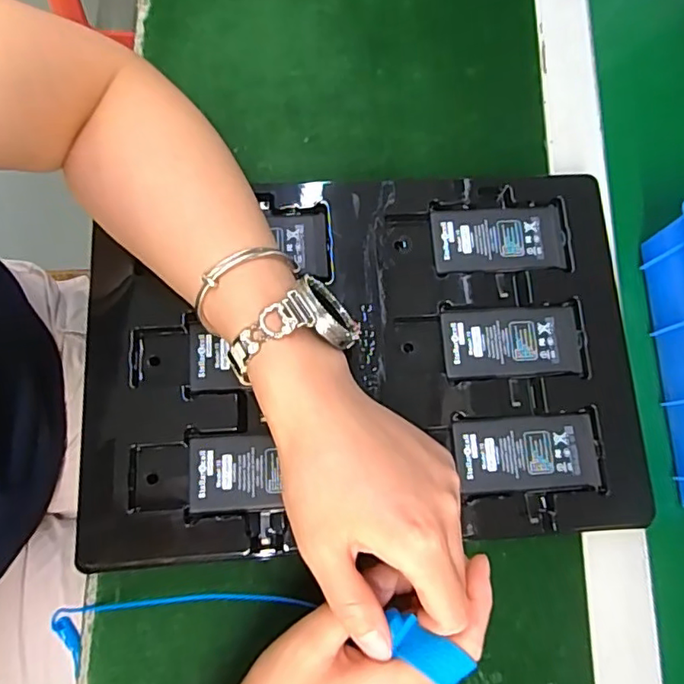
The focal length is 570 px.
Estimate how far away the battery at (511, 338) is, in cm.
35.7
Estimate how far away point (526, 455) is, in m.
0.339
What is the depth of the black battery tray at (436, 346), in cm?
35.1
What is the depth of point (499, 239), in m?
0.371
